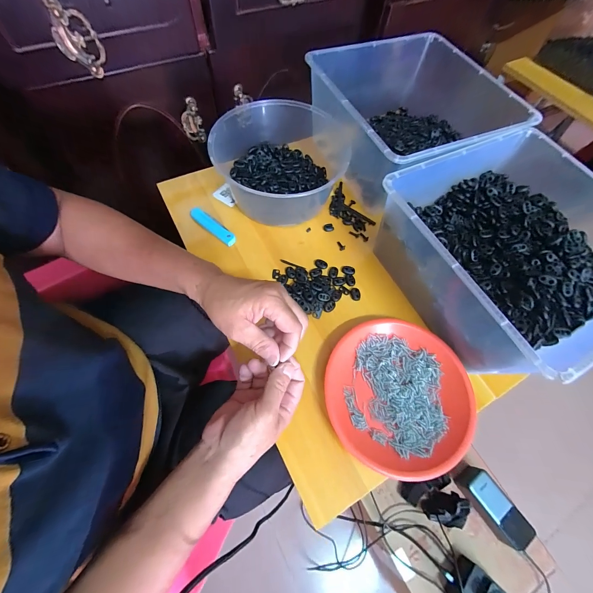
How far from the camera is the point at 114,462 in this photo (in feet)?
0.943

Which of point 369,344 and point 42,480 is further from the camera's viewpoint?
point 369,344

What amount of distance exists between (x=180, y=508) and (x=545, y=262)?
554 millimetres

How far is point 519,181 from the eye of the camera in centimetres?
45.7

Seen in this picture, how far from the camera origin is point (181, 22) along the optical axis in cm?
42.5

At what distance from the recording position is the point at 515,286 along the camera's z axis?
40.0 centimetres

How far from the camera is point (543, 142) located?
1.382ft

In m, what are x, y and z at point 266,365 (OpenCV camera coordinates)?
(-0.036, 0.083, 0.330)

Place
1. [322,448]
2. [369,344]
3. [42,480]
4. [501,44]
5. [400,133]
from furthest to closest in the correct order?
[501,44] > [400,133] > [369,344] > [322,448] > [42,480]

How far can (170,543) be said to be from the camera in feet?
0.823

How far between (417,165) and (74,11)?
498 mm

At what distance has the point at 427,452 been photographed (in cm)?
34.0

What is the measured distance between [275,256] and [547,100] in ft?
3.247

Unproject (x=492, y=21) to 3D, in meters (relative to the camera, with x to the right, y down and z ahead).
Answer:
(0.535, -0.752, 0.747)

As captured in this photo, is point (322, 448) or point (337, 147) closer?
point (322, 448)

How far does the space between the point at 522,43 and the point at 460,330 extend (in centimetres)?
174.3

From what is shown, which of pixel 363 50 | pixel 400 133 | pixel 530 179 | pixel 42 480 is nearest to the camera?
pixel 42 480

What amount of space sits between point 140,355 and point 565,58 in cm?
132.1

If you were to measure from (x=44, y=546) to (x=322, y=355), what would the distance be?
31.8 centimetres

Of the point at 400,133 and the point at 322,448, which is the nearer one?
the point at 322,448

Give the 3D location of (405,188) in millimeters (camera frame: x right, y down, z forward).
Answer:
(155, -154, 390)

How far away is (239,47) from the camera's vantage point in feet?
1.635

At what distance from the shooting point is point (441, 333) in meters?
0.403
